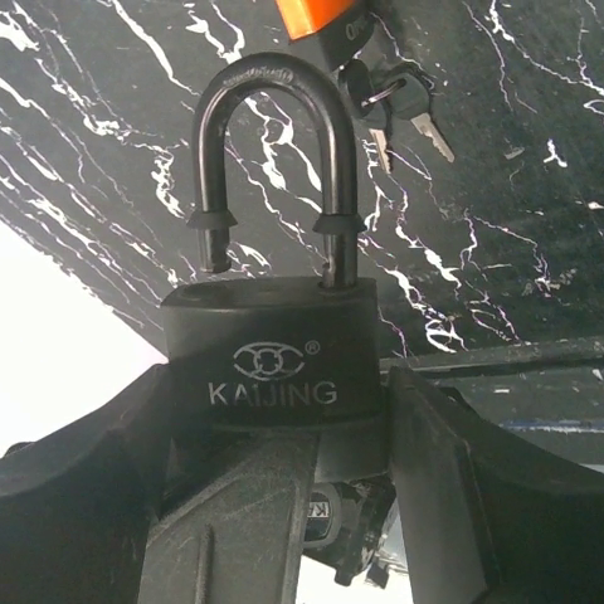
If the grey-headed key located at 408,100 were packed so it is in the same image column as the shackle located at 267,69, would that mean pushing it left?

yes

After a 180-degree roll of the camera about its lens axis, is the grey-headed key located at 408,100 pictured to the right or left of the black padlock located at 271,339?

left

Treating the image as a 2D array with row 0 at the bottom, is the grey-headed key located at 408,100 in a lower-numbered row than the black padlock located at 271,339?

no

